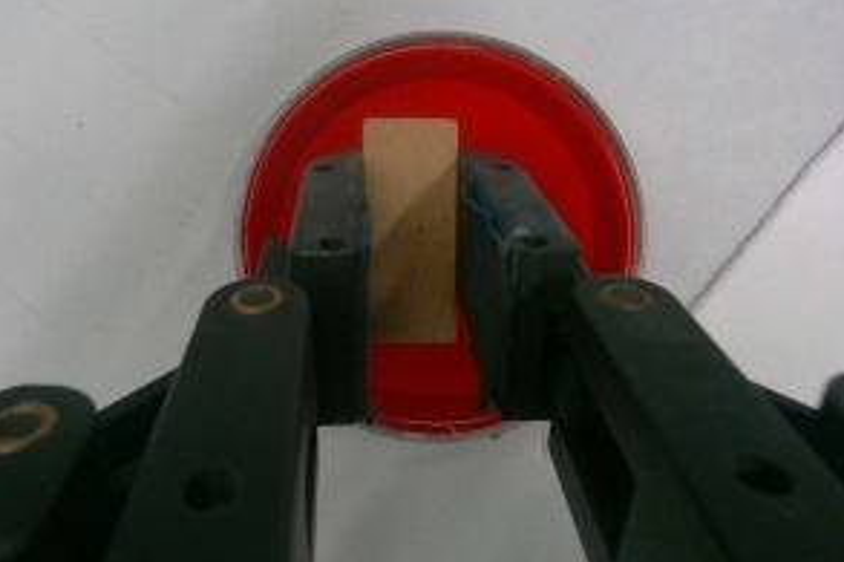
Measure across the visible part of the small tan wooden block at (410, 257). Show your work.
Real size ≈ 3.6 cm
Edge pixels: (410, 119), (410, 341)
Size in the image = 341 - 119 = 222 px
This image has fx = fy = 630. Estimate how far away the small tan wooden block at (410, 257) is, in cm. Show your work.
Distance = focal length × real size / size in the image = 630 × 3.6 / 222 = 10.2 cm
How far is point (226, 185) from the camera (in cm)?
14.0
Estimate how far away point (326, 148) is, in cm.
12.5
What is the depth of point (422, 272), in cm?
10.1
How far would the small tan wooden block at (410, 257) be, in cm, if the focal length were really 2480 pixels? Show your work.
Distance = focal length × real size / size in the image = 2480 × 3.6 / 222 = 40.2 cm
